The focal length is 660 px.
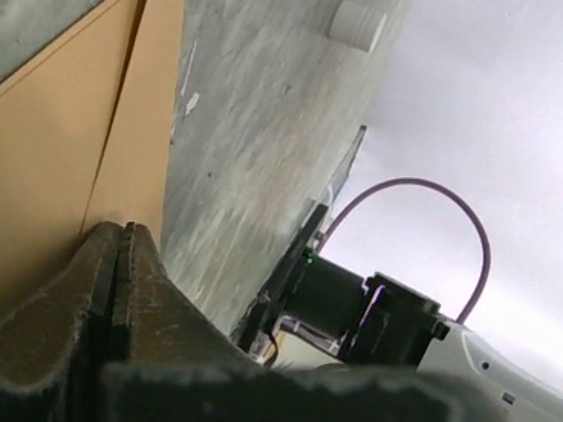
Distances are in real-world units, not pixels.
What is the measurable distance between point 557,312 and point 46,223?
866 millimetres

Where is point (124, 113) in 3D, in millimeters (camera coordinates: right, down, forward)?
(-31, -19, 126)

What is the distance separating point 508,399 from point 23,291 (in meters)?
0.465

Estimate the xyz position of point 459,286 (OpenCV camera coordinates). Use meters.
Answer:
(0.219, 0.094, 0.915)

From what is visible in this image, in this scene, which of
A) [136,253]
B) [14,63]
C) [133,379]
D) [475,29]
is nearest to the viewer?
[133,379]

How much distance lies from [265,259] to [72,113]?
376mm

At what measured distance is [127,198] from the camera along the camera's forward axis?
14.8 centimetres

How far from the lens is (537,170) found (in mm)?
819

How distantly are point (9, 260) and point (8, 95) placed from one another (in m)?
0.034

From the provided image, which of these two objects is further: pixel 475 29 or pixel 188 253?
pixel 475 29

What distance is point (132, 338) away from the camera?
82mm

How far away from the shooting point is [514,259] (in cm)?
87.7

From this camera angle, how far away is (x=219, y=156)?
0.727 ft

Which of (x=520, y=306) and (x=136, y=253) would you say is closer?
(x=136, y=253)

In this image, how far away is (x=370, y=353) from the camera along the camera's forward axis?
0.582 metres

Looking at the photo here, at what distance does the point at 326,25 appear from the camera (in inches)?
11.87

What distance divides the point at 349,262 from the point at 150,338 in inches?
34.47

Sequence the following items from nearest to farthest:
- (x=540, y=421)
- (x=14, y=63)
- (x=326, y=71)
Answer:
(x=14, y=63) → (x=326, y=71) → (x=540, y=421)

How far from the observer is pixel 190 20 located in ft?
0.470

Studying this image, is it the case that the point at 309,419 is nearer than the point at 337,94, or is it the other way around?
the point at 309,419

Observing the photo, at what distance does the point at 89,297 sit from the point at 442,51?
2.460 feet

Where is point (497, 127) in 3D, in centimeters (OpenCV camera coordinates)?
(24.0, -9.7, 81.0)

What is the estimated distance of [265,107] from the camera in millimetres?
257
